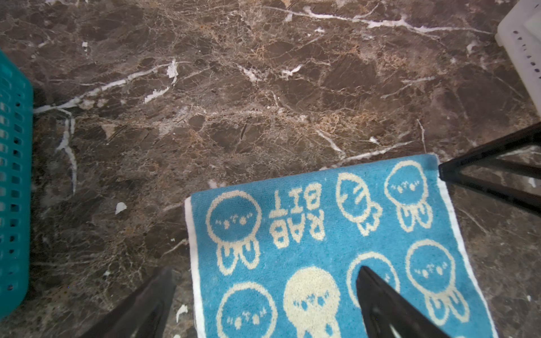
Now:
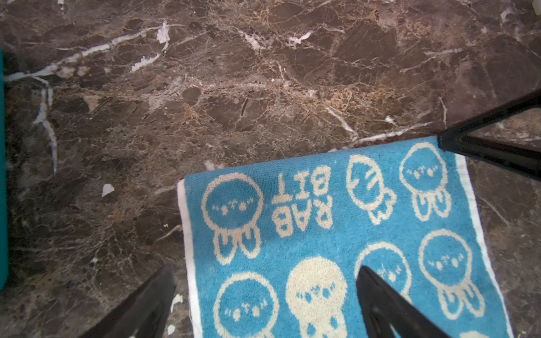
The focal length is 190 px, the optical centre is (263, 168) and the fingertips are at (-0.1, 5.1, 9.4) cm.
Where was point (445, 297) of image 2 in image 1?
[432, 304]
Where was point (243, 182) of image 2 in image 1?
[243, 198]
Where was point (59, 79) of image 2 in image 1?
[81, 110]
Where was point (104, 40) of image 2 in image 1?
[121, 76]
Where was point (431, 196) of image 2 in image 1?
[414, 209]
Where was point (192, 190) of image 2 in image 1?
[197, 206]
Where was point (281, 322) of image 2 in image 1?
[279, 329]
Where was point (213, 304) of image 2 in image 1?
[216, 312]
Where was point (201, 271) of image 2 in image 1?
[205, 281]
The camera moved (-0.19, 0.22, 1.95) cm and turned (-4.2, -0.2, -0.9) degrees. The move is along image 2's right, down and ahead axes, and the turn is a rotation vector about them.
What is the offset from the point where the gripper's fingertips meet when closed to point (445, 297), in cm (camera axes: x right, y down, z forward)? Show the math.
Same point in image 1: (432, 304)
Lens distortion: small
Corrected for the turn = (432, 304) rotated by (4.2, 0.2, 0.9) degrees = (423, 287)
Parallax in x = 423 - 445 = -22 px
Pixels from centre = 423 - 263 = 160 px
Depth = (focal length * move right - pixels from centre * move ahead) / parallax = (190 * (-0.19) - 160 * 1.95) / (-22) = (-36.1 - 312) / (-22) = -348.1 / (-22) = 15.8 cm
Right of the camera ≈ 15.3 cm
Down from the camera ≈ 10.1 cm
Offset = (right, down, depth) - fingertips = (15.3, 10.1, 15.8) - (-0.1, 5.1, 9.4) = (15.4, 5.0, 6.4) cm
Would the fingertips close on that exact spot? no
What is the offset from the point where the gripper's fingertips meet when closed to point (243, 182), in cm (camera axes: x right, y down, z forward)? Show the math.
Same point in image 1: (243, 198)
Lens distortion: small
Corrected for the turn = (243, 198) rotated by (4.2, 0.2, 0.9) degrees = (243, 184)
Parallax in y = 184 - 182 = 2 px, too small to triangulate
Depth ≈ 15.9 cm
Right of the camera = (x - centre x) * depth / focal length = (243 - 263) * 15.9 / 190 = -1.7 cm
Down from the camera = (y - centre y) * depth / focal length = (182 - 168) * 15.9 / 190 = 1.2 cm
Offset = (right, down, depth) - fingertips = (-1.7, 1.2, 15.9) - (-0.1, 5.1, 9.4) = (-1.6, -3.9, 6.5) cm
Would the fingertips close on that exact spot? no
